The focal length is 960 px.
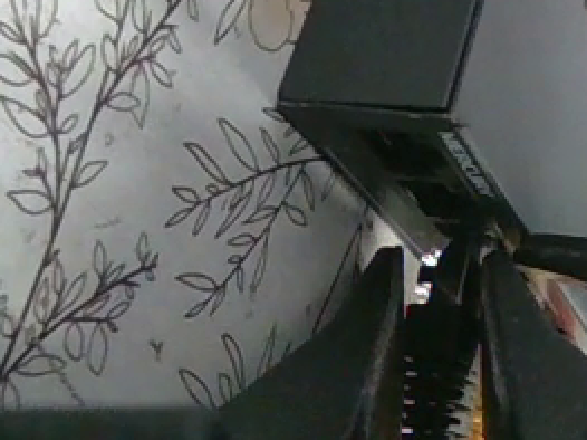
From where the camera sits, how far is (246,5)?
0.390 feet

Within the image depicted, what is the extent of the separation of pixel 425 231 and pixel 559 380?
0.207 ft

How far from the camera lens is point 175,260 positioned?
0.372 ft

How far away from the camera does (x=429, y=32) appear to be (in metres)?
0.12

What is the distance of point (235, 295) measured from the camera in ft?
0.41

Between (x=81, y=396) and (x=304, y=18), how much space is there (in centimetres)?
5.6

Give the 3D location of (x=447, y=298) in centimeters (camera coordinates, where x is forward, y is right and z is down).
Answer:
(13.7, 2.2, 1.1)

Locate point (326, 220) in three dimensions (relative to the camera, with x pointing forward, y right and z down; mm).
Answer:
(141, 5, 0)

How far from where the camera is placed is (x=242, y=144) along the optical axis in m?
0.12

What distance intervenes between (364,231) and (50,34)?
0.07 m

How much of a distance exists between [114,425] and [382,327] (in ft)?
0.24

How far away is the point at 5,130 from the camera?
92 mm

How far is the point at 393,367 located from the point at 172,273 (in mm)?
27

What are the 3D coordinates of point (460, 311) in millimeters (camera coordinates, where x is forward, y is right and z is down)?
(135, 24, 13)

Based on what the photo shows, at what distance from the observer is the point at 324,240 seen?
0.462 feet

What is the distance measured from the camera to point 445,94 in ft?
0.38

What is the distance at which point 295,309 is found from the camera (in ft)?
0.45
